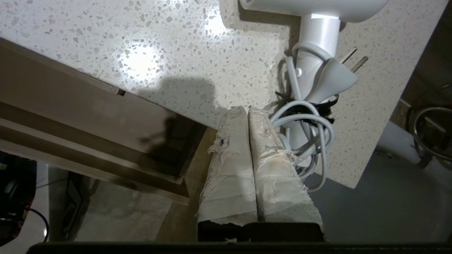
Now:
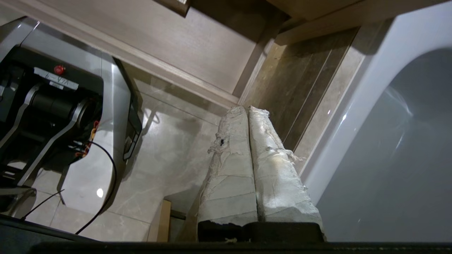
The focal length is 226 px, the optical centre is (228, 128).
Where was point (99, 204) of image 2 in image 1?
out of view
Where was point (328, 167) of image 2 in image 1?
out of view
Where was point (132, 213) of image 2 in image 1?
out of view
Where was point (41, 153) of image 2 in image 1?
out of view
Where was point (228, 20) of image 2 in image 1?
hidden
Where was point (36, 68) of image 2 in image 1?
out of view
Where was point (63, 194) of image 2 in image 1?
out of view
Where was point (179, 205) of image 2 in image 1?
out of view
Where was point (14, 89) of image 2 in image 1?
out of view
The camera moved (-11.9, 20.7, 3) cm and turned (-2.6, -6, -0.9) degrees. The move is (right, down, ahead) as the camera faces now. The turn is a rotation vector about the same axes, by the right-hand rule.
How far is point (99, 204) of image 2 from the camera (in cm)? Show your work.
In image 1: out of view, so can't triangulate
Depth by eye: about 81.4 cm
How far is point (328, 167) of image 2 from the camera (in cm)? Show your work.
In image 1: out of view, so can't triangulate
Depth by eye: about 52.1 cm
